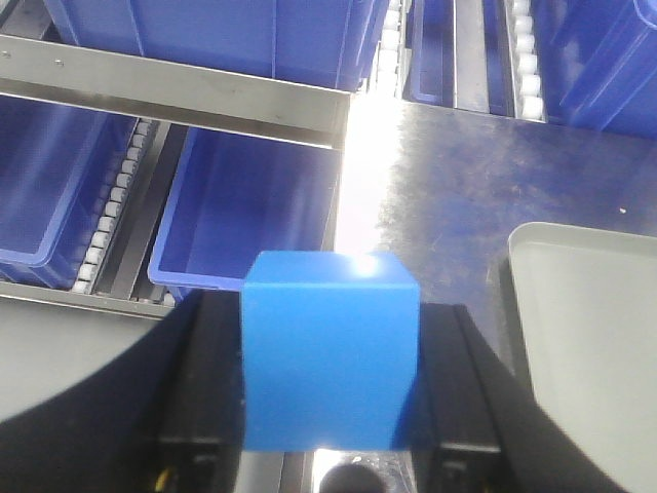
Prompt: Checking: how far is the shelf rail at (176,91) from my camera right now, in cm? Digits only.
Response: 55.4

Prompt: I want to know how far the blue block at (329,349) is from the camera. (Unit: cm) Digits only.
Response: 9.3

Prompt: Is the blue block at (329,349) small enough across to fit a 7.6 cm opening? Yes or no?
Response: yes

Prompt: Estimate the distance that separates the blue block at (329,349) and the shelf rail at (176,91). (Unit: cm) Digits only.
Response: 51.4

